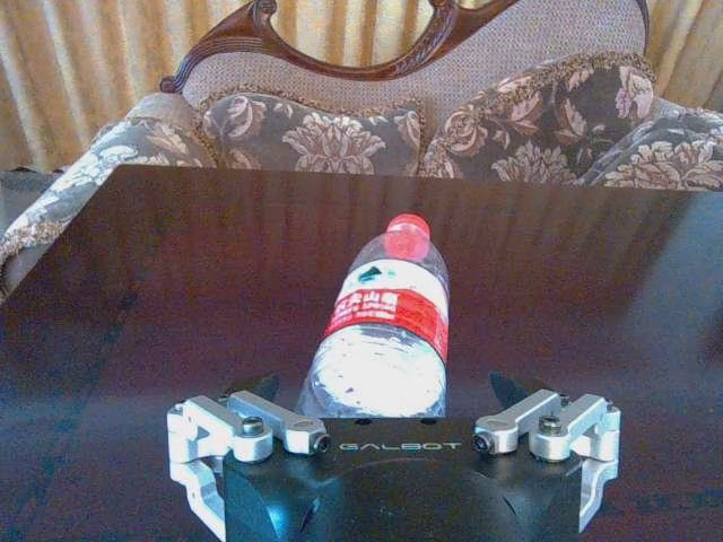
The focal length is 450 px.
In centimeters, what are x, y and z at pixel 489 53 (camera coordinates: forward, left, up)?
(150.0, -43.0, 76.0)

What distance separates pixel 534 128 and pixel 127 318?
1.404 metres

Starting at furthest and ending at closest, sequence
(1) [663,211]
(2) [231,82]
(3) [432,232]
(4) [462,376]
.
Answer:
1. (2) [231,82]
2. (1) [663,211]
3. (3) [432,232]
4. (4) [462,376]

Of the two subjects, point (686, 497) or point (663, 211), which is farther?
point (663, 211)

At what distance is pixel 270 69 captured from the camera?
1425 mm

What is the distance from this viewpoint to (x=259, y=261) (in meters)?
0.343

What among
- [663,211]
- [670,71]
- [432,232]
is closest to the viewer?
[432,232]

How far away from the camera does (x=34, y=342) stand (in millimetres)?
257

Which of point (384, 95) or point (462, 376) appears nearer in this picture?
point (462, 376)

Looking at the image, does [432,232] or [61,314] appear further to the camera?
[432,232]

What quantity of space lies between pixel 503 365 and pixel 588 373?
53 mm

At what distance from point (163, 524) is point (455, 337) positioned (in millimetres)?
188

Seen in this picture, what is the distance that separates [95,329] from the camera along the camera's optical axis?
10.63 inches

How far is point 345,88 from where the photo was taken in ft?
4.908

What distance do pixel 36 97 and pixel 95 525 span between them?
7.550 ft

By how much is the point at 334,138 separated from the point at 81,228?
1.086 meters

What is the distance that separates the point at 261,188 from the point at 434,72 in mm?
1301

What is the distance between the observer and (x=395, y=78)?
1535 mm

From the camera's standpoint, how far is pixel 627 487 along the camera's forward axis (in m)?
0.213

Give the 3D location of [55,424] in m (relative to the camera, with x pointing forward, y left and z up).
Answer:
(0.215, 0.149, -0.071)

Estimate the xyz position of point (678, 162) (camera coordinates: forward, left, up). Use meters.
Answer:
(1.112, -0.796, 0.291)

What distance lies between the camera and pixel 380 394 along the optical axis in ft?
0.591

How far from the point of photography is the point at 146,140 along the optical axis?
1.099 m
